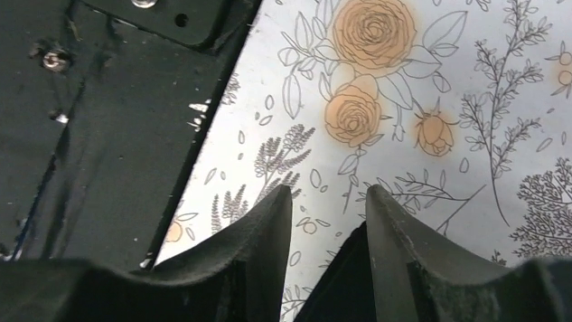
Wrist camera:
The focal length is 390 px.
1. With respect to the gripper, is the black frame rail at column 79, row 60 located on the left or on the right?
left
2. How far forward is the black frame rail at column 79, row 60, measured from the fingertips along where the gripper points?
6.8 cm
